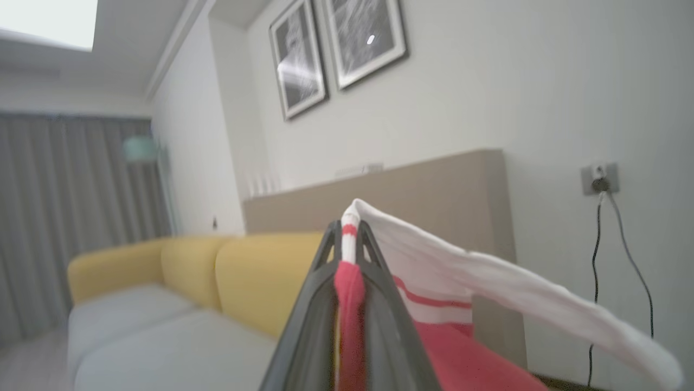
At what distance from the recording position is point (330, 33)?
1349 millimetres

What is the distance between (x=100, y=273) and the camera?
191.9 centimetres

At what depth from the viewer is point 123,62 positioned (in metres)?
2.33

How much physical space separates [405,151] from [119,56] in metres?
2.77

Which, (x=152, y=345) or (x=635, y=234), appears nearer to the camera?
(x=635, y=234)

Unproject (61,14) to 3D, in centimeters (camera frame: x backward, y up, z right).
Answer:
(-161.3, 129.4, -191.9)

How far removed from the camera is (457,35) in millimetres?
965

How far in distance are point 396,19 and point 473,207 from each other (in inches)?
34.15

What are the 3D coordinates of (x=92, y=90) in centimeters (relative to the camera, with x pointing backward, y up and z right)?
(-258.3, 119.4, -261.5)

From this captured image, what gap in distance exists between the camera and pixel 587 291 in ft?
2.62

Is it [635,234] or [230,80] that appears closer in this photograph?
[635,234]

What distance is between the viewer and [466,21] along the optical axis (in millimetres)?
939

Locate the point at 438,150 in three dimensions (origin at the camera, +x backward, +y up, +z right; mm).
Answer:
(-1064, 230, 367)

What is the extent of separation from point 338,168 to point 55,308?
299.2 centimetres

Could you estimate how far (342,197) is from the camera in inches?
43.30

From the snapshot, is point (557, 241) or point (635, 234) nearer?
point (635, 234)

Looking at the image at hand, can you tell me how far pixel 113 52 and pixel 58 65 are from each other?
1.761 ft

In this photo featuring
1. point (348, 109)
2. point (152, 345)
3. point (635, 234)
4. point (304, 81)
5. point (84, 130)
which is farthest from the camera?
point (84, 130)

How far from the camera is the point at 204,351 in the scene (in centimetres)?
86.0

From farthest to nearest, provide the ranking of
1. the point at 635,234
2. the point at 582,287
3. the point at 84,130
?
the point at 84,130, the point at 582,287, the point at 635,234

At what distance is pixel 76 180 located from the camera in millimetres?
2466

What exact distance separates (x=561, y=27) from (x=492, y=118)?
31.4 centimetres

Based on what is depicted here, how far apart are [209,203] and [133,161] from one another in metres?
1.19
